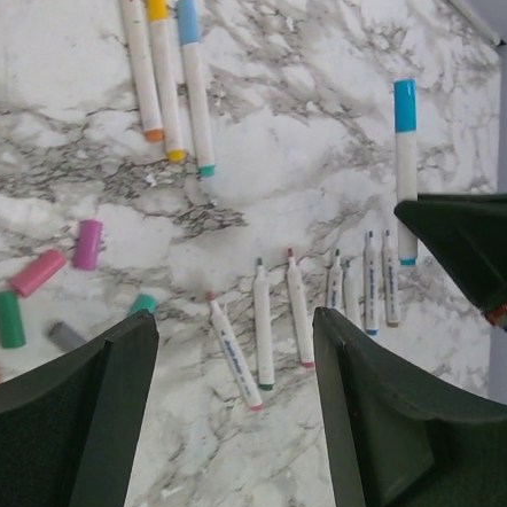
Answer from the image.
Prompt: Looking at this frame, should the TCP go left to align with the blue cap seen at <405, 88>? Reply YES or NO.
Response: NO

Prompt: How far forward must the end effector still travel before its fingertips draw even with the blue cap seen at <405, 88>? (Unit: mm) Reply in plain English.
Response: Along the tool axis, the blue cap seen at <405, 88> sits beyond the tool tip by 169 millimetres.

